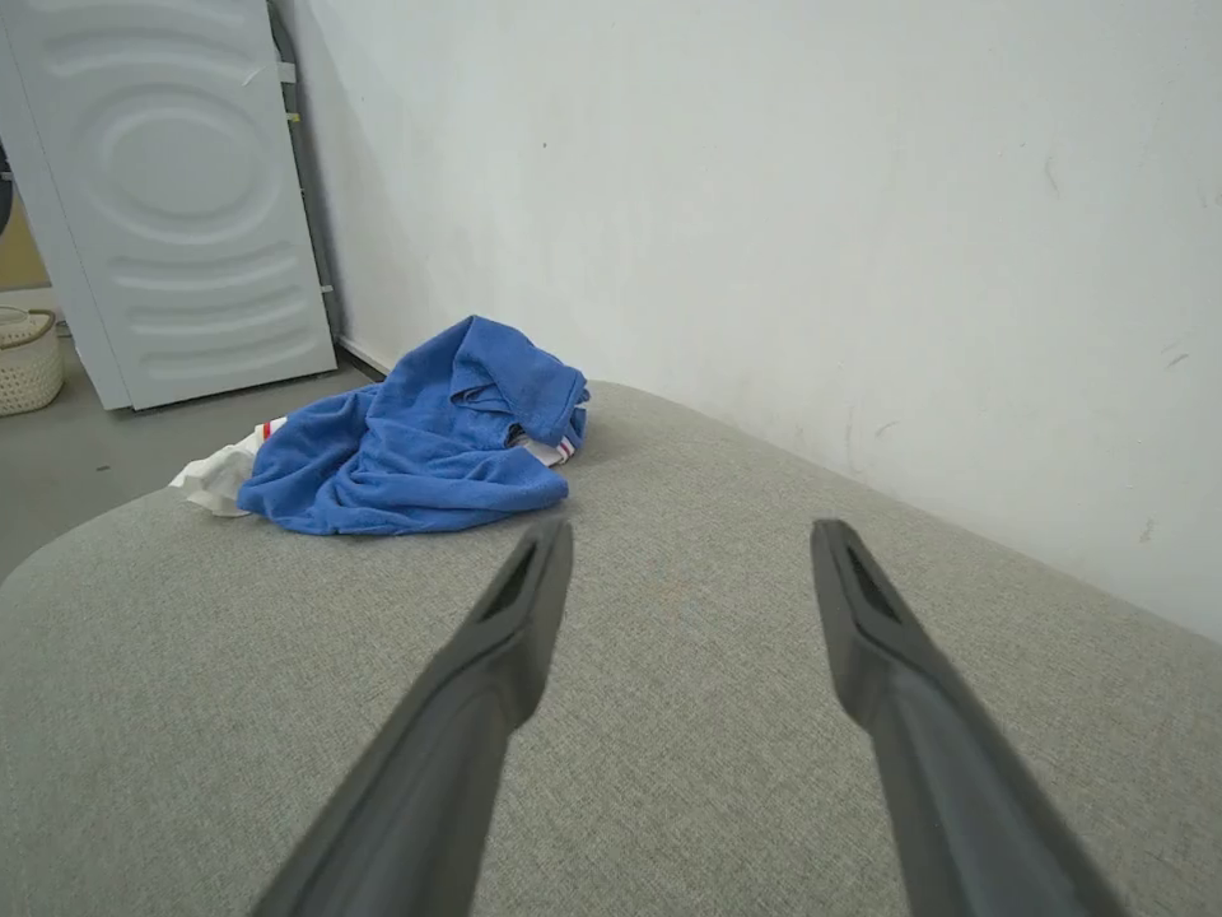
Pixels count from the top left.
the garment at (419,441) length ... 8.8 inches
